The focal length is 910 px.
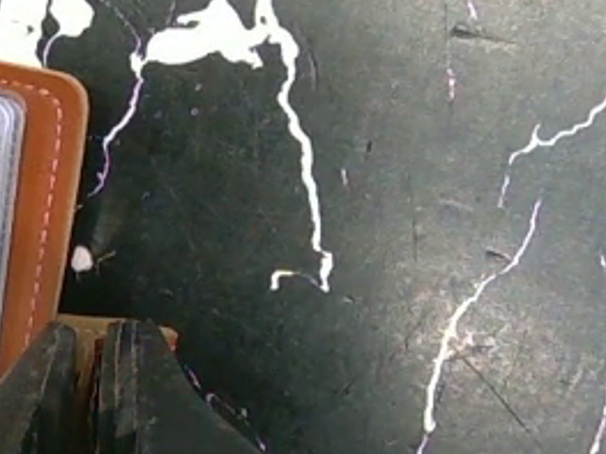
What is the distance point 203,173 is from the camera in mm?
155

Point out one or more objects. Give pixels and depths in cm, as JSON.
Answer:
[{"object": "card holder", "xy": [51, 148], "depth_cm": 14.8}]

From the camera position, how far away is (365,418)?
0.166 m

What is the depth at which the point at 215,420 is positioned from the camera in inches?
3.91

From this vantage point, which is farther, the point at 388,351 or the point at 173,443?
the point at 388,351

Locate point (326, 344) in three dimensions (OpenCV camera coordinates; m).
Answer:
(0.004, 0.021, 0.163)

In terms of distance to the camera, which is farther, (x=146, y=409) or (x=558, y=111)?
(x=558, y=111)

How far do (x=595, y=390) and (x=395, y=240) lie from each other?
0.043m

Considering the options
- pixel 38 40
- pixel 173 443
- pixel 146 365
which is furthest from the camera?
pixel 38 40

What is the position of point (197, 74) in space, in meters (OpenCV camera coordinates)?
(-0.018, -0.025, 0.152)

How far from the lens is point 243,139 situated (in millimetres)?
154

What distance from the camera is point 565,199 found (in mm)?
157

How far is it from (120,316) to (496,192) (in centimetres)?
6.8

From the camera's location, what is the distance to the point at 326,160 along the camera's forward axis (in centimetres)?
15.5

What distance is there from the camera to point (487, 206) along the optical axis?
0.157m

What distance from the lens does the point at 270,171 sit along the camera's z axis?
0.510 feet

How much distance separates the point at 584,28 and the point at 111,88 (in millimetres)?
76

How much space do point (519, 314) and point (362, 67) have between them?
0.163ft
